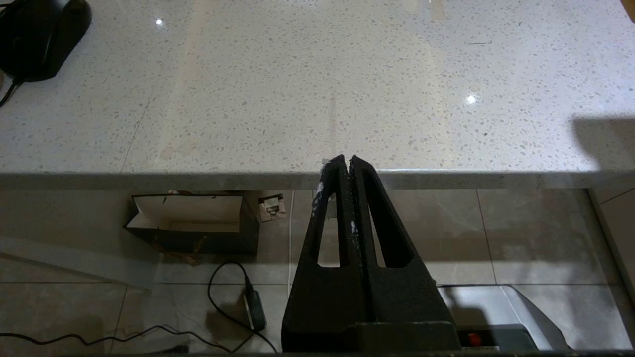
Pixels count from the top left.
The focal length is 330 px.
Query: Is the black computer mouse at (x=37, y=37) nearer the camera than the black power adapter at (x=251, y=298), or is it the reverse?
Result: black computer mouse
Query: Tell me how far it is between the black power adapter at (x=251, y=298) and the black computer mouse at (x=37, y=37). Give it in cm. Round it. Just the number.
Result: 94
